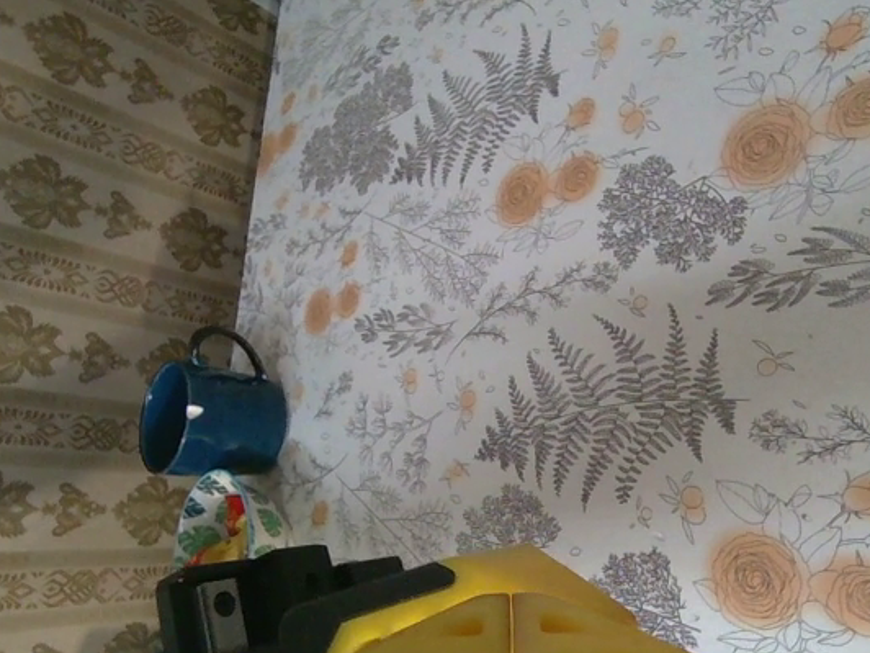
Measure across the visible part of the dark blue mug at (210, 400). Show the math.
Real size ≈ 11.1 cm
Opposite edges: (144, 400), (285, 400)
Apparent size = 285 − 144 = 141 px
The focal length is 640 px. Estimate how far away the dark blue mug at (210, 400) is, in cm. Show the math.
Distance = focal length × real size ÷ apparent size = 640 × 11.1 ÷ 141 = 50.4 cm
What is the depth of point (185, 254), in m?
0.667
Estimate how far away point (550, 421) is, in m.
0.350
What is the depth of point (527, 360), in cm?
36.7
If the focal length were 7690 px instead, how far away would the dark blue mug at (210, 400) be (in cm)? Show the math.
Distance = focal length × real size ÷ apparent size = 7690 × 11.1 ÷ 141 = 605.4 cm
